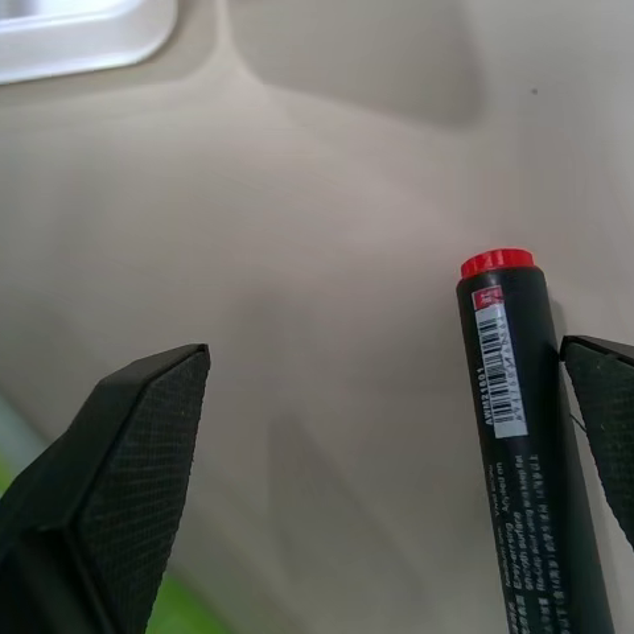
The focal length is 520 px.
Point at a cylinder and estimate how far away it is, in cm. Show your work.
Pixel: (546, 542)
Edge pixels: (483, 454), (574, 437)
Apparent size = √((574 - 483)² + (454 - 437)²) = 93 px
Actual size ≈ 1.8 cm
Distance = focal length · actual size / apparent size = 520 · 1.8 / 93 = 10.1 cm
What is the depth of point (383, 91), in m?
0.137
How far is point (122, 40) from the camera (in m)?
0.135
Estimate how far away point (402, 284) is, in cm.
12.4
